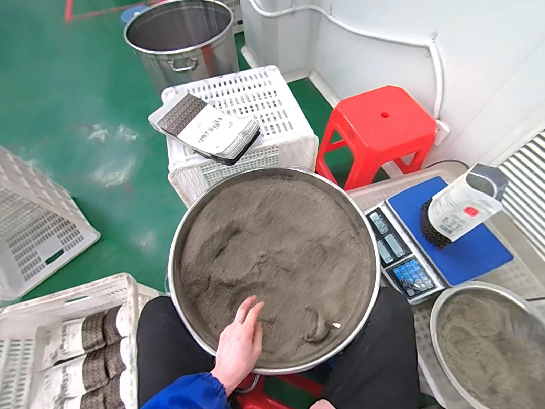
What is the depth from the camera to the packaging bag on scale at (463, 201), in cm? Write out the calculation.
Edge pixels: (423, 236), (505, 174)
Physical span parallel to the image plane ≈ 23.0 cm
Span in pixels = √((505 - 423)² + (236 - 174)²) = 103 px
Focal length ≈ 240 px
Distance = focal length × physical span / span in pixels = 240 × 23.0 / 103 = 53.6 cm
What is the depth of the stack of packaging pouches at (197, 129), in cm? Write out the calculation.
Edge pixels: (156, 110), (249, 148)
Physical span parallel to the image plane ≈ 27.1 cm
Span in pixels = √((249 - 156)² + (148 - 110)²) = 100 px
Distance = focal length × physical span / span in pixels = 240 × 27.1 / 100 = 65.0 cm
